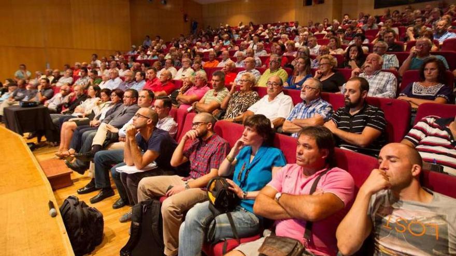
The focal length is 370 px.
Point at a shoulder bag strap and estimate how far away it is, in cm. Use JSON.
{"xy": [311, 192], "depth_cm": 205.0}
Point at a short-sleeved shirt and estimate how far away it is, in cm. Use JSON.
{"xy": [256, 170], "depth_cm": 243.0}
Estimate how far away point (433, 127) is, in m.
2.449
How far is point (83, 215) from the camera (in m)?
2.710
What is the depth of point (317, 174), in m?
2.111
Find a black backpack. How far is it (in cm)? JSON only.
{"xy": [222, 206], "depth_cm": 233.3}
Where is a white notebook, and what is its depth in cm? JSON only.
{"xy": [134, 168], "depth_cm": 309.4}
